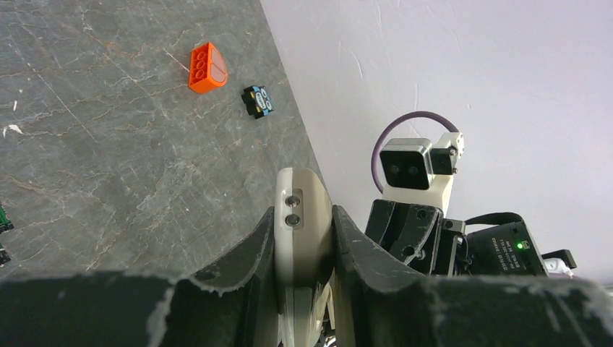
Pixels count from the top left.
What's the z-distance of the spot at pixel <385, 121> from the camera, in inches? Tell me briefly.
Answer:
Depth: 29.3 in.
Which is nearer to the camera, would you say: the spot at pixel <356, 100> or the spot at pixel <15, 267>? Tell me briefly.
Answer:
The spot at pixel <15, 267>, it seems.
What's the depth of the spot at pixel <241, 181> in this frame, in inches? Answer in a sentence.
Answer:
I'd say 17.6 in.
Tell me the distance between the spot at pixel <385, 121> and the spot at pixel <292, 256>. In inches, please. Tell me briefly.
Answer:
About 26.9 in.
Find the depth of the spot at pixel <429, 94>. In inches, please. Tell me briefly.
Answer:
About 27.7 in.
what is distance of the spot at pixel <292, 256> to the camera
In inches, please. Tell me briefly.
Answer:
Estimated at 4.1 in.
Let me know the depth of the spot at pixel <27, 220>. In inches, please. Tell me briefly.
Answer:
Looks like 8.1 in.
